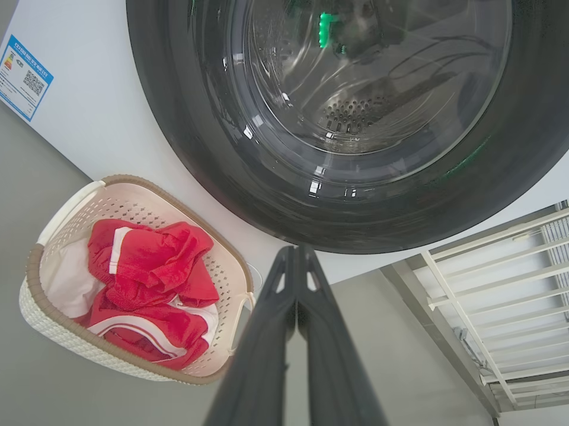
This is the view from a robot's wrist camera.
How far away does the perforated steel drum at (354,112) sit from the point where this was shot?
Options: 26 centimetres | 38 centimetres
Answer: 38 centimetres
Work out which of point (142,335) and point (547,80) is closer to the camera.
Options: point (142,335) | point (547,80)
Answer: point (547,80)
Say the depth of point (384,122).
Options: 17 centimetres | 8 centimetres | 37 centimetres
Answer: 37 centimetres
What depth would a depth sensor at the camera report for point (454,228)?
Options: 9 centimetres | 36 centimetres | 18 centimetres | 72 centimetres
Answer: 36 centimetres
